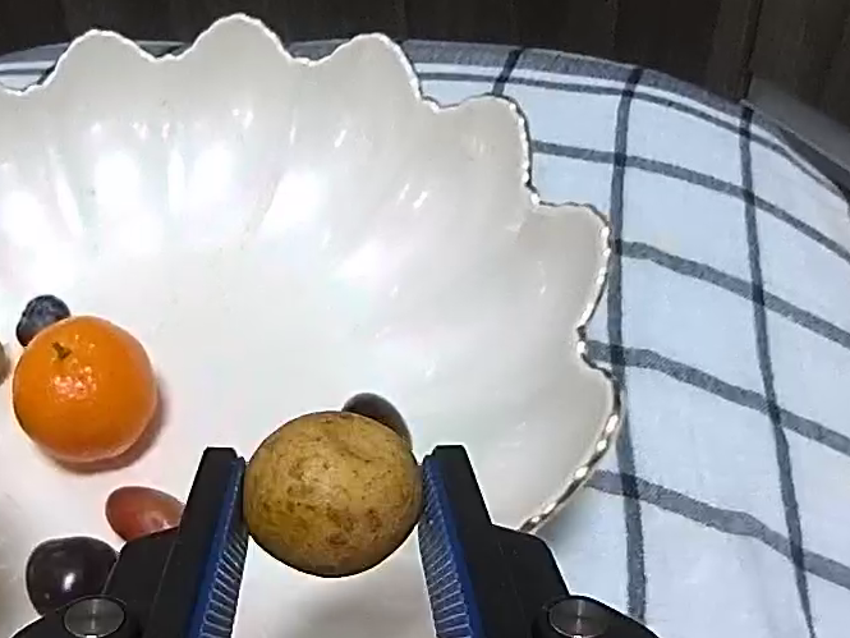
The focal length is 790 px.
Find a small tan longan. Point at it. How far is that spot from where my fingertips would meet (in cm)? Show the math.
Where the fingertips would meet: at (338, 477), depth ≈ 12.9 cm
Small tan longan: at (336, 494), depth ≈ 10.6 cm
Ahead = object depth − fingertip depth = 10.6 − 12.9 = -2.3 cm
Right of the fingertips ≈ 0.0 cm
Down from the fingertips ≈ -0.4 cm
Total distance = √(ahead² + right² + down²) = √((-2.3)² + 0.0² + (-0.4)²) = 2.3 cm
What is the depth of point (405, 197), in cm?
27.9
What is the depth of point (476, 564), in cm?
8.8
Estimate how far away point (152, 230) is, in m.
0.313
